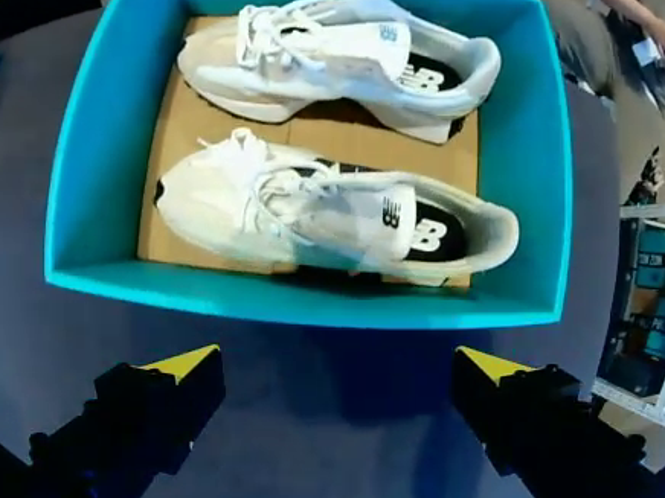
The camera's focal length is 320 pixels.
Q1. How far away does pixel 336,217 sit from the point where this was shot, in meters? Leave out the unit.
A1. 0.211

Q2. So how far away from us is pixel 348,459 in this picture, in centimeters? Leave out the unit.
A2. 32.7

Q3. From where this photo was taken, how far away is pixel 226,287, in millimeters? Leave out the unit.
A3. 214

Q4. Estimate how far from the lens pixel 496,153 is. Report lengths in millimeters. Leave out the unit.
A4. 289

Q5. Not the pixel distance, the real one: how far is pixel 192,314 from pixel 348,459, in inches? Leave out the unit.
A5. 9.7

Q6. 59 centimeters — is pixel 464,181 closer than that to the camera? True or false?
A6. True

